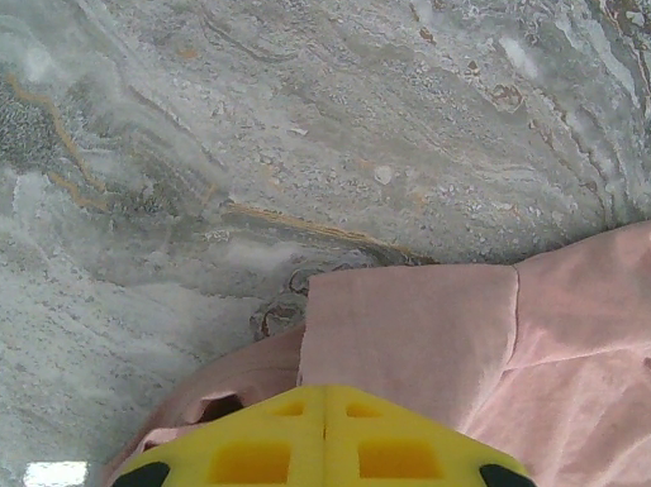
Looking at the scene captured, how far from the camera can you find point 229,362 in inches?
9.75

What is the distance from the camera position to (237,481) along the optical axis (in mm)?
74

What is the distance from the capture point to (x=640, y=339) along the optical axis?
28.5 cm

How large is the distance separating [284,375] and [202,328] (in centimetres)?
4.9

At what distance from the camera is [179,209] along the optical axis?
0.24 m

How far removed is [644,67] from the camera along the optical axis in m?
0.33

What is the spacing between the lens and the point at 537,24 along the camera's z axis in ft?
0.98

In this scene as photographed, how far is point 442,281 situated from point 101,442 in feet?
0.62

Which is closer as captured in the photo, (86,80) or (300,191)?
(86,80)

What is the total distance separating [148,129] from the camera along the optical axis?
23.4 cm

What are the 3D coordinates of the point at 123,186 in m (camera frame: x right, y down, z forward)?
(-0.096, -0.027, 0.234)

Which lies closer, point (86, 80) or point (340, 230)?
point (86, 80)

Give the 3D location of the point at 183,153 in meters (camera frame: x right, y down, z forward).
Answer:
(-0.070, -0.044, 0.241)

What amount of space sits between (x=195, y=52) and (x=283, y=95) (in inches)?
1.87

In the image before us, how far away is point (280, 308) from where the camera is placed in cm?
26.6

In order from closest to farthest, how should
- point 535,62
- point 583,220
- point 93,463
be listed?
point 93,463 → point 535,62 → point 583,220

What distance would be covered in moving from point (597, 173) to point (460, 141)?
0.11 metres

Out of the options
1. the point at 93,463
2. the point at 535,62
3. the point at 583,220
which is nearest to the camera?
the point at 93,463

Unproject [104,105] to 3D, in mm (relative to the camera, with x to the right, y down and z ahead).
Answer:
(-103, -64, 227)

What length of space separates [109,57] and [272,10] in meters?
0.08

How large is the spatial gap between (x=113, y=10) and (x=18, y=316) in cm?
14.8

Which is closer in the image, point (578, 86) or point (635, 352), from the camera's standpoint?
point (578, 86)

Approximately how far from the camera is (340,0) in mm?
257
